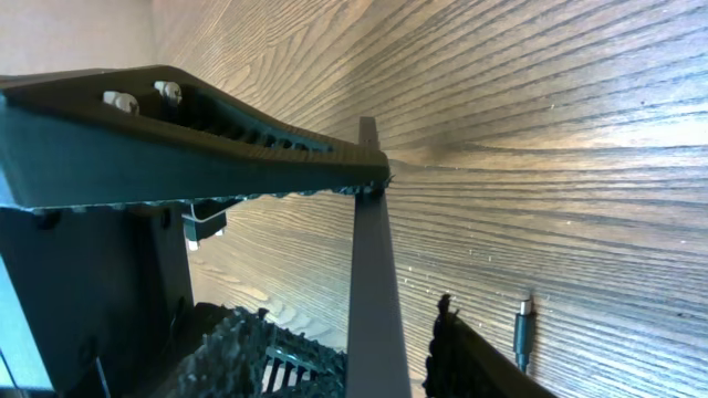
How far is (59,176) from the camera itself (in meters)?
0.064

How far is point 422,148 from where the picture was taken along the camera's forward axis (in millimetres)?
237

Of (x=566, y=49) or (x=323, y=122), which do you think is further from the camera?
(x=323, y=122)

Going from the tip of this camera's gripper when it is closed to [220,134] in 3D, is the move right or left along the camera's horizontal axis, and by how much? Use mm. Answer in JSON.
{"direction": "left", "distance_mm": 37}

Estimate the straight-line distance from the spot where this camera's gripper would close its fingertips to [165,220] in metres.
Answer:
0.078

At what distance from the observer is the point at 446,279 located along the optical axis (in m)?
0.233

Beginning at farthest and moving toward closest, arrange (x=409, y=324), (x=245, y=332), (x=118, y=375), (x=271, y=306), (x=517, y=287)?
(x=271, y=306) → (x=409, y=324) → (x=517, y=287) → (x=118, y=375) → (x=245, y=332)

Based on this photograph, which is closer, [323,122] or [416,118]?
[416,118]

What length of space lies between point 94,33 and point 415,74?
74.6cm

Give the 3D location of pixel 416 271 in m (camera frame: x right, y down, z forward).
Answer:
(0.046, 0.052, 0.252)

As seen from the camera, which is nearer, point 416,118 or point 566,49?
point 566,49

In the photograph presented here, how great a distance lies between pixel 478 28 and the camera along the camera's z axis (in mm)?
197

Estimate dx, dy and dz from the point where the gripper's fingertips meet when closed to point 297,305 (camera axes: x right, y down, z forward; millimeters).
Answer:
(-59, 85, 301)

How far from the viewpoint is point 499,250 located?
20.1cm

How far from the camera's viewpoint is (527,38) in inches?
6.98

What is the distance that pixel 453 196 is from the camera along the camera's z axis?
0.222 metres

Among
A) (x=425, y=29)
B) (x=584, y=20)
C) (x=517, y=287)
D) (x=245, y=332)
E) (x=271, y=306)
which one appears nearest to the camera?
(x=245, y=332)

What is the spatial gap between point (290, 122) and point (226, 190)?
301 millimetres

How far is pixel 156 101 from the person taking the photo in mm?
92

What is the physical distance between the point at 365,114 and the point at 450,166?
87 mm

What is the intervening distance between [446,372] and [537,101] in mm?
147

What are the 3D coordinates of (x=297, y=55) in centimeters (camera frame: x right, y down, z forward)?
(-5.1, -13.5, 34.0)

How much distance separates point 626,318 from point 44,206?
8.17 inches

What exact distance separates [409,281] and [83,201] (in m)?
0.222

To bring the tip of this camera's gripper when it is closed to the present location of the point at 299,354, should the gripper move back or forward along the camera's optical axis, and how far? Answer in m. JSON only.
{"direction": "forward", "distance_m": 0.038}

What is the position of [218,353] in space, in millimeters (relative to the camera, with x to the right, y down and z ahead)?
(-25, 30, 68)

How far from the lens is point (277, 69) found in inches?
14.70
